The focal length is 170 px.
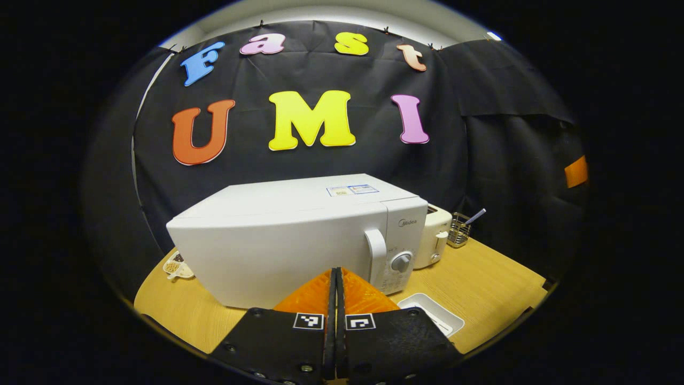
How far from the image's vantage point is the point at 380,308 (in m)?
0.08

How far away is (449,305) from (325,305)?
33.6cm

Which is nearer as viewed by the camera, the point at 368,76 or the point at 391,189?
the point at 391,189

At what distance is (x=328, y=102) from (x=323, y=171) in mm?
332

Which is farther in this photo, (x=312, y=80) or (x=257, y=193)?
(x=312, y=80)

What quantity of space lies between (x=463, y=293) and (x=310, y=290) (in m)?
0.38

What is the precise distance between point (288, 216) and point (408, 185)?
2.179 ft

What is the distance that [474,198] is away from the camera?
2.402ft

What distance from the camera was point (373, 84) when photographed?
0.62 metres

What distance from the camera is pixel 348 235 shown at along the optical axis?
20.2cm

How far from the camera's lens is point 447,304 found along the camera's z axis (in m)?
0.24

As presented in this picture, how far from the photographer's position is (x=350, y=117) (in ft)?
2.09

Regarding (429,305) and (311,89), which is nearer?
(429,305)

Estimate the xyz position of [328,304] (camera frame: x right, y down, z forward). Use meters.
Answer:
(-0.007, 0.074, 0.083)

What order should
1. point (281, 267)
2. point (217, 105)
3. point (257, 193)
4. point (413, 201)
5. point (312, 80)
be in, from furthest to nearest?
point (312, 80)
point (217, 105)
point (257, 193)
point (413, 201)
point (281, 267)

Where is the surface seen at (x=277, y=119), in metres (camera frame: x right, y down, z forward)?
(-0.239, -0.328, 0.553)

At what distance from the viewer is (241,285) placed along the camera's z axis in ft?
0.64

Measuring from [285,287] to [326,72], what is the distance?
84.5 cm

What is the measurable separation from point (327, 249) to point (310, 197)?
0.10 metres

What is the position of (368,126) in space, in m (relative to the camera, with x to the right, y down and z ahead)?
(0.115, -0.332, 0.657)

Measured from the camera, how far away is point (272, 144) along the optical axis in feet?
1.85

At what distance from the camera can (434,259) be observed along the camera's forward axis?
353 millimetres

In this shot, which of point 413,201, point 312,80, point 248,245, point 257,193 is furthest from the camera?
point 312,80
